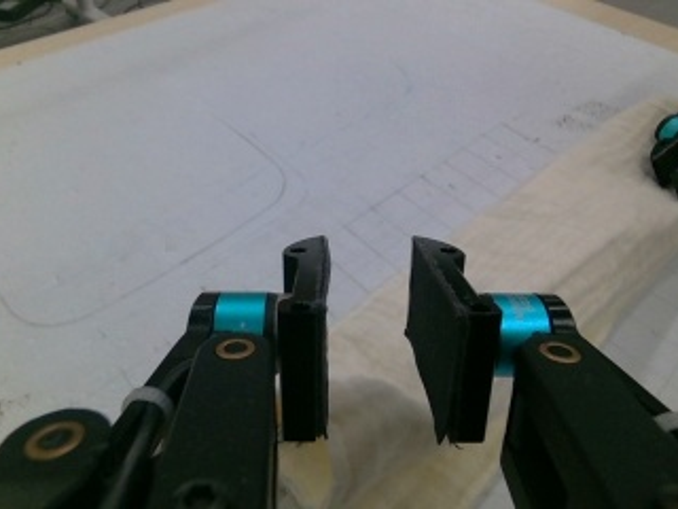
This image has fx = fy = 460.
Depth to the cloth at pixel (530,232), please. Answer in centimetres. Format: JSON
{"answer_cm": 22.3}
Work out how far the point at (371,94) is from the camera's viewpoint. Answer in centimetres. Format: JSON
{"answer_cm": 30.7}
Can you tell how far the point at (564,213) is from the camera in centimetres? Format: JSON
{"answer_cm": 23.1}
